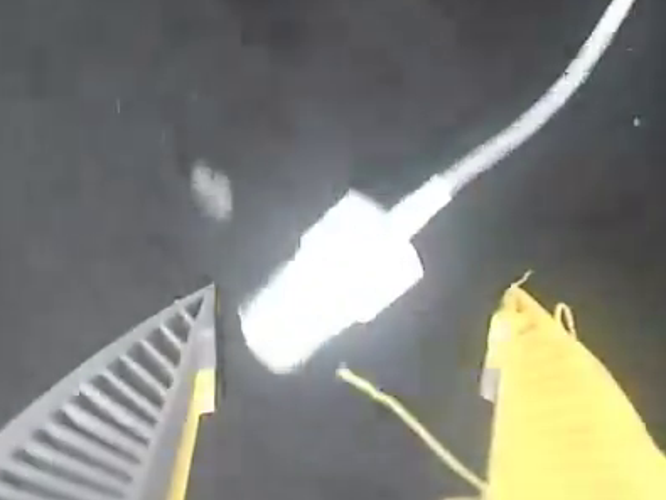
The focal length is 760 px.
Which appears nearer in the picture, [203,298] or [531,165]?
[203,298]

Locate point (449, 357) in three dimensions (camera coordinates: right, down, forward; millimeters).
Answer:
(31, 28, 206)

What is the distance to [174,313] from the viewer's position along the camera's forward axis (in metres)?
0.121

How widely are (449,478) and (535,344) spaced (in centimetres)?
11.9

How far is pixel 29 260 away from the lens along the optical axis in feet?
0.615

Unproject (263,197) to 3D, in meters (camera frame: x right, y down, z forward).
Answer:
(-0.016, -0.012, 0.181)

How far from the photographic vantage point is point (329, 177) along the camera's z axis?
17.9cm

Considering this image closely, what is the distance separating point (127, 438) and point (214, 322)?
0.098ft

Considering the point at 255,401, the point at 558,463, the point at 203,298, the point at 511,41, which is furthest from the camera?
the point at 255,401

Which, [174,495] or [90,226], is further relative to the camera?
[90,226]

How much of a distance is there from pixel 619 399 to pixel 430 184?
0.086 metres

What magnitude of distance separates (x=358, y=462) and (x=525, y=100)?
0.369 ft

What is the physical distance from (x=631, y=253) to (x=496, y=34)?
6.6cm

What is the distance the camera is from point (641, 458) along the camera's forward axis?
9.4 cm

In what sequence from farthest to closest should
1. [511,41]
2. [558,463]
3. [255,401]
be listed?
[255,401] > [511,41] > [558,463]

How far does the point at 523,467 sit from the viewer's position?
0.093 m

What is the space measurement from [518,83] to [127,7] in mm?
87

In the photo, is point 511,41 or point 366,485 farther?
point 366,485

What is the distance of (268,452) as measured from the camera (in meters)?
0.220

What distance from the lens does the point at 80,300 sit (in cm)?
19.4

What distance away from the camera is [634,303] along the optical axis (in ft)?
0.654

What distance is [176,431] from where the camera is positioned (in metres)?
0.104

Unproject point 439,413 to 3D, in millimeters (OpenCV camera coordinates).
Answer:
(29, 44, 215)
